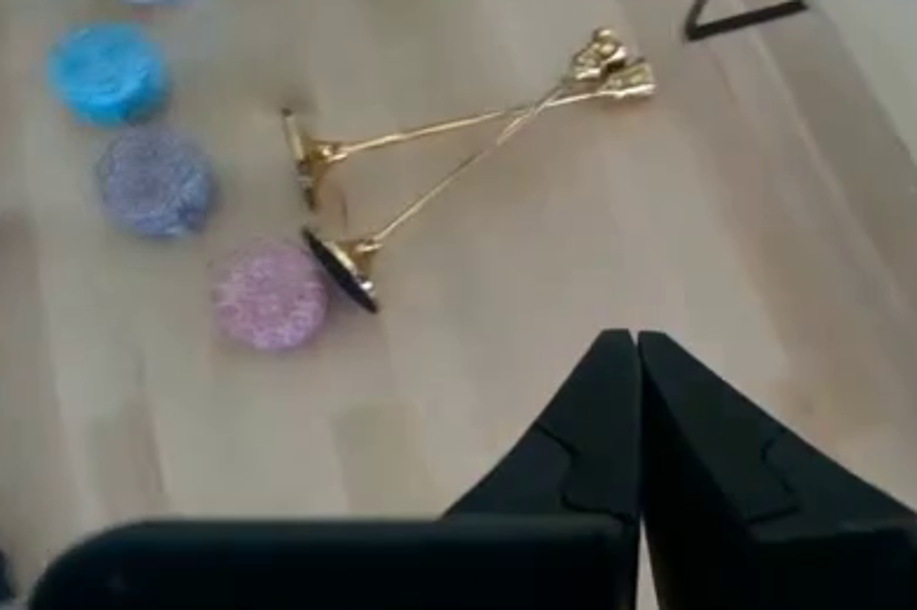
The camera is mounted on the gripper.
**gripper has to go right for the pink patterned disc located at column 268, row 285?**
no

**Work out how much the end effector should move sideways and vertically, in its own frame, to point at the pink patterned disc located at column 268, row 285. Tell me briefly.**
Move 0.182 m to the left and 0.124 m down.

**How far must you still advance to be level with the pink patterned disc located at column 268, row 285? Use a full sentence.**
Only counting the approach direction, the pink patterned disc located at column 268, row 285 is forward of the fingertip plane by 0.299 m.

